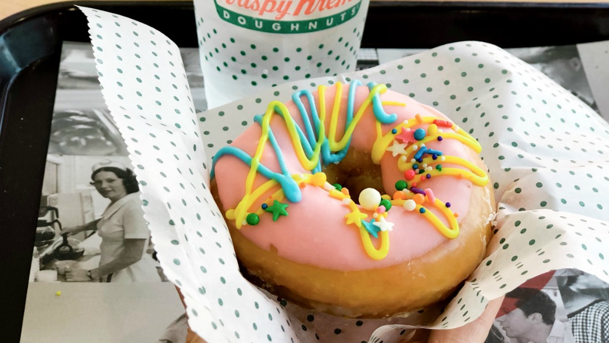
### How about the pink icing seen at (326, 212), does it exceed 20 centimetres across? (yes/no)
no

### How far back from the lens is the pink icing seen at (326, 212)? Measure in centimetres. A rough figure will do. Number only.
31

